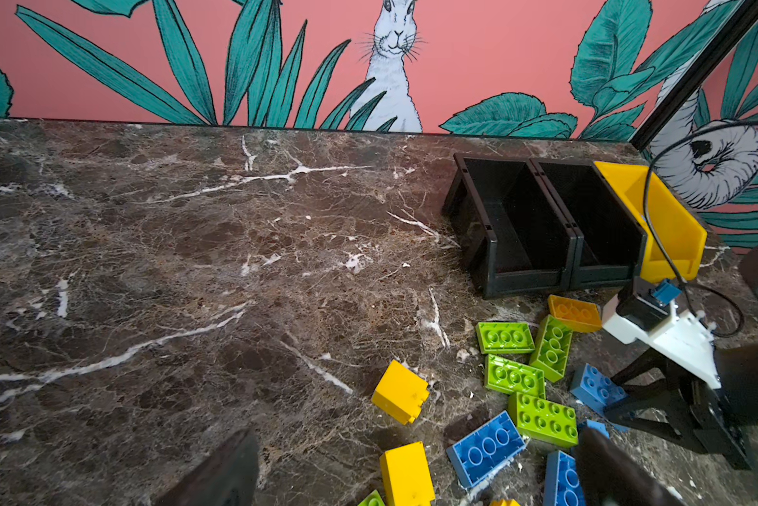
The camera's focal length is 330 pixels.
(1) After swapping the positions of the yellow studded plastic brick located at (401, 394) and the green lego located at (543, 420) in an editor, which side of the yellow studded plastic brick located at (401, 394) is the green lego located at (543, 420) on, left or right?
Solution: Left
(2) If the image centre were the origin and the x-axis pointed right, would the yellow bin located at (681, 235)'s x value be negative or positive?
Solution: Positive
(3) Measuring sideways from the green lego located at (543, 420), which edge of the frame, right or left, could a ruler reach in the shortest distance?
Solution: Right
